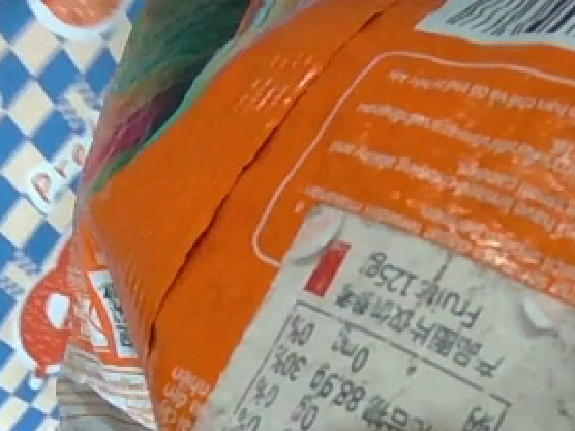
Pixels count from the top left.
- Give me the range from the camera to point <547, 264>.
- 6.2 cm
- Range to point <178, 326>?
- 7.4 cm
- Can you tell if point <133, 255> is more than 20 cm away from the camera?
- no
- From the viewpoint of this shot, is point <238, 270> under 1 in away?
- no
